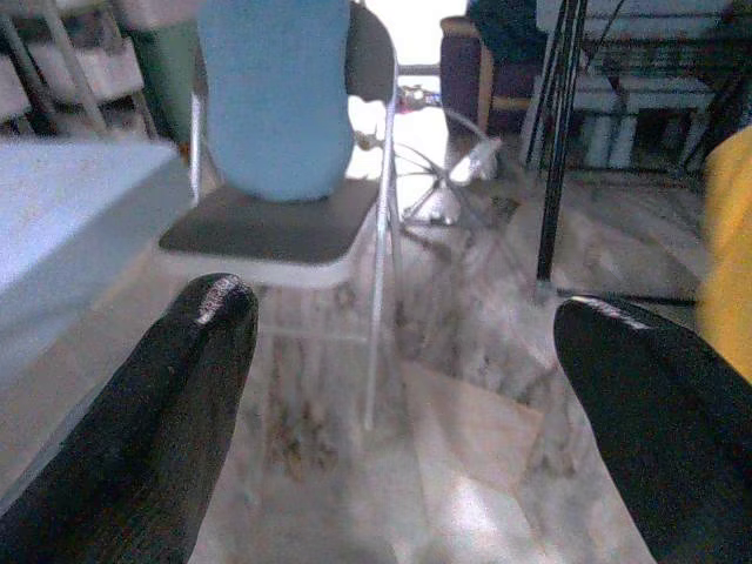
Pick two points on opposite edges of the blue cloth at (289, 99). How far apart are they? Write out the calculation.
Real size ~ 24.3 cm
Opposite edges: (209, 101), (345, 98)
Size in pixels = sqrt((345 - 209)**2 + (101 - 98)**2) = 136 px
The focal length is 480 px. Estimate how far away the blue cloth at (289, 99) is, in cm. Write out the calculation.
Distance = focal length * real size / size in pixels = 480 * 24.3 / 136 = 85.8 cm
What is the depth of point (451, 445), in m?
0.898
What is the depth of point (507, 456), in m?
0.877
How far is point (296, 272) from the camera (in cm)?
72.4
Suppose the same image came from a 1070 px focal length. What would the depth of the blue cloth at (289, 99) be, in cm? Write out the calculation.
Distance = focal length * real size / size in pixels = 1070 * 24.3 / 136 = 191.2 cm
